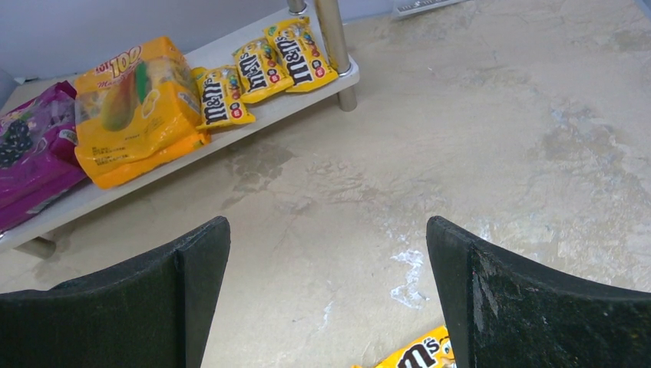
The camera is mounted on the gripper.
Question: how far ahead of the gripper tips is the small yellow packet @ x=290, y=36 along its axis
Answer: About 33.9 cm.

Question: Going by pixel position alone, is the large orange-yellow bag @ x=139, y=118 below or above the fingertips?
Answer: Above.

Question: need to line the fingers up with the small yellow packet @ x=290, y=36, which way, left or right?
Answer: Left.

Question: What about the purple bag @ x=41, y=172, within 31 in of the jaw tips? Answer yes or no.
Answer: Yes.

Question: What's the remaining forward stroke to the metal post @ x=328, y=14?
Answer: About 27.4 cm.

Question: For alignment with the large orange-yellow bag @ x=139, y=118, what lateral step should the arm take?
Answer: Left 21.6 cm.

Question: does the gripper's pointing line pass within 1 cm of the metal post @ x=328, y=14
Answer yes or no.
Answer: No.

